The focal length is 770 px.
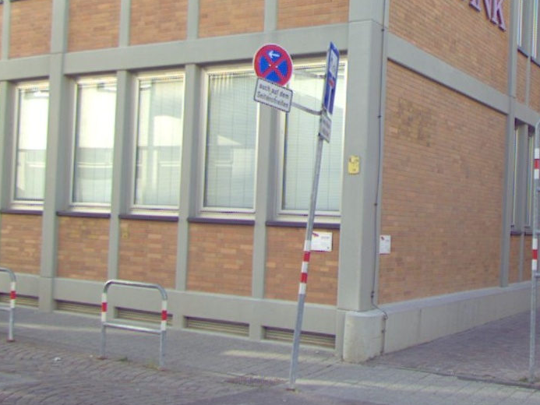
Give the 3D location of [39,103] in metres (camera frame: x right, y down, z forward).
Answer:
(-3.54, -1.46, 12.22)

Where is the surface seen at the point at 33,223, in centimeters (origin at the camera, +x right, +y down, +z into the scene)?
(-358, 31, 1203)

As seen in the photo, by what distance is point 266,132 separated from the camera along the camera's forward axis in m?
9.61

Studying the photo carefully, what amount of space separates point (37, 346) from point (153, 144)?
3.14 m

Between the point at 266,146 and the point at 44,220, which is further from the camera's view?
the point at 44,220

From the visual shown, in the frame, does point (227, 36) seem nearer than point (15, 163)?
Yes

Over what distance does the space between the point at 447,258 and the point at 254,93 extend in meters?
5.07

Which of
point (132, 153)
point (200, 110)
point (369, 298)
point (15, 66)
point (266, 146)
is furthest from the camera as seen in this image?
point (15, 66)

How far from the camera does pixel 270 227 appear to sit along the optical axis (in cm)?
953

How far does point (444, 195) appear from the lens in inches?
428

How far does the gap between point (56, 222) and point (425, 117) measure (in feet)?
18.3

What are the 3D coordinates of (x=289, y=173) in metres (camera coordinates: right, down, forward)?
(0.25, -0.35, 9.62)

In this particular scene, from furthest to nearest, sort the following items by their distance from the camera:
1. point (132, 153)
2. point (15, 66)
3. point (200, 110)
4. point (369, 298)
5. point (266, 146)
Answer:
point (15, 66)
point (132, 153)
point (200, 110)
point (266, 146)
point (369, 298)

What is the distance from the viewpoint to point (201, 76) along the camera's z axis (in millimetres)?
10340

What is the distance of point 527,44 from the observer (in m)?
14.2

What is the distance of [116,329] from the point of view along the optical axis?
10.2 m

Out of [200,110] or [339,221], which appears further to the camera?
[200,110]

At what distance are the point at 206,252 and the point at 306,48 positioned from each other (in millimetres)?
2836

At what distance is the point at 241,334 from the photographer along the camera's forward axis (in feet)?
31.8

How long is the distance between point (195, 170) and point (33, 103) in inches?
139

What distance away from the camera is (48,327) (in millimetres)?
10249

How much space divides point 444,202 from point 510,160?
305cm

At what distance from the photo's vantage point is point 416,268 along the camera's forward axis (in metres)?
10.1
